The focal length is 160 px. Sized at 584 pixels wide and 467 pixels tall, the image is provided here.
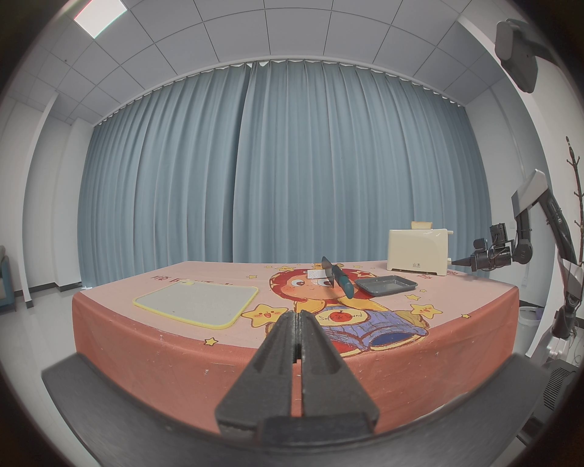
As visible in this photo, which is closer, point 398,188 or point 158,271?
point 158,271

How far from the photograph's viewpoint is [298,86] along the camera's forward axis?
124.7cm

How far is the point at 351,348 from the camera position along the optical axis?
0.553ft

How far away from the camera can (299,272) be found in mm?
574

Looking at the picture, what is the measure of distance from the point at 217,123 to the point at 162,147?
0.644 meters

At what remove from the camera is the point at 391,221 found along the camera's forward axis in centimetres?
124.3

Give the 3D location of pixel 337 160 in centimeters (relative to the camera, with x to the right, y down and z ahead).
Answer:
(38.1, -60.3, 123.4)

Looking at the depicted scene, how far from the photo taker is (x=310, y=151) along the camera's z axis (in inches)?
47.86

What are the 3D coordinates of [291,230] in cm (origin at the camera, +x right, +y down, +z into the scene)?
(0.0, -1.1, 123.1)

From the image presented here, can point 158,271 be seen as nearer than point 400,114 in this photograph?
Yes

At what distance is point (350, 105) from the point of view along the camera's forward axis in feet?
4.026

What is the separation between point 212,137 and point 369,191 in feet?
4.851

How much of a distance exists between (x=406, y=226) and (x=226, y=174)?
163.7 centimetres

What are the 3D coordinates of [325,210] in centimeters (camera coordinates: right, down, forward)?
(26.7, -17.5, 123.0)

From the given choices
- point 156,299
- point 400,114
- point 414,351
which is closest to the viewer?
point 414,351

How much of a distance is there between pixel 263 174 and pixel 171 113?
1.406 m

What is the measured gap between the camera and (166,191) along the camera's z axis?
1234 mm

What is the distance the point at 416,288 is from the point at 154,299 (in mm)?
637

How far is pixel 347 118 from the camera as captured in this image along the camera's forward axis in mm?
1237

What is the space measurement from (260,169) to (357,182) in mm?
797

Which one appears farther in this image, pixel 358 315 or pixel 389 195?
pixel 389 195

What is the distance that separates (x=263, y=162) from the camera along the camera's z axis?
122.2cm

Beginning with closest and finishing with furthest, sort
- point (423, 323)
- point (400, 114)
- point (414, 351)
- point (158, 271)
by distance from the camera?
1. point (414, 351)
2. point (423, 323)
3. point (158, 271)
4. point (400, 114)
